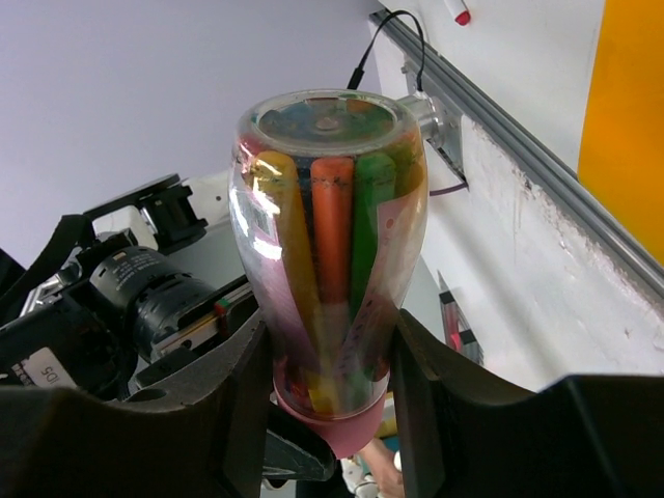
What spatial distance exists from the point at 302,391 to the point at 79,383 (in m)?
0.160

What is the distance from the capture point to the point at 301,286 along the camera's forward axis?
3.63 inches

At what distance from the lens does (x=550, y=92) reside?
29.8 cm

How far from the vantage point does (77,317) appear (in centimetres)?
21.8

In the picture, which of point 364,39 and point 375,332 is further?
point 364,39

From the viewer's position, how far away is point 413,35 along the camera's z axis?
554 mm

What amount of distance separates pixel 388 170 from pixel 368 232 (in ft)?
0.044

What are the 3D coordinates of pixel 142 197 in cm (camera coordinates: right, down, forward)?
(-24.3, -6.8, 50.7)

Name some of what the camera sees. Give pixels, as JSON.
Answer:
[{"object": "pink-capped clear bottle", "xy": [327, 259]}]

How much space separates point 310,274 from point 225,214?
47.9cm

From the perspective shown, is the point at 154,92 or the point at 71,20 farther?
the point at 154,92

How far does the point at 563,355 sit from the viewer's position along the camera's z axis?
0.429 m

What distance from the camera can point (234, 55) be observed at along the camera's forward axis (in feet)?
2.410

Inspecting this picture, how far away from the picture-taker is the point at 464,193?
57.8cm

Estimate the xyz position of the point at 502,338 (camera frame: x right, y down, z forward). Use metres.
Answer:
(0.266, 0.140, 0.654)

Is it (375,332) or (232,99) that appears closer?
(375,332)

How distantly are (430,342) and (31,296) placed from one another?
28.1 centimetres

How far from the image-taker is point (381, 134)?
0.083 meters
